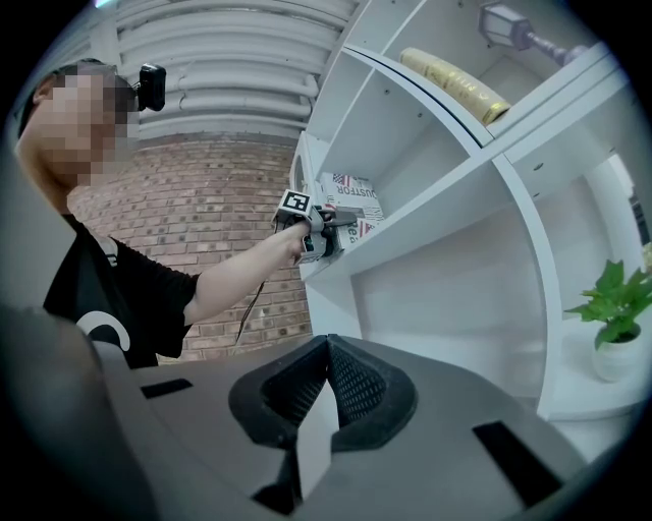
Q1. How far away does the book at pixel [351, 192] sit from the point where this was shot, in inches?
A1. 17.2in.

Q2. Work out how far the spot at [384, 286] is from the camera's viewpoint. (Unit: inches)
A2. 24.5in.

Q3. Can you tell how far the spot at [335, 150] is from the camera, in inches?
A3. 15.7in.

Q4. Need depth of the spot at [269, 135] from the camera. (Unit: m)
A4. 1.036m.

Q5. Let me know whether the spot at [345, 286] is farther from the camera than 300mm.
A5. Yes.

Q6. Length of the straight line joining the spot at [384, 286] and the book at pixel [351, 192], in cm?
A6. 40.1cm.

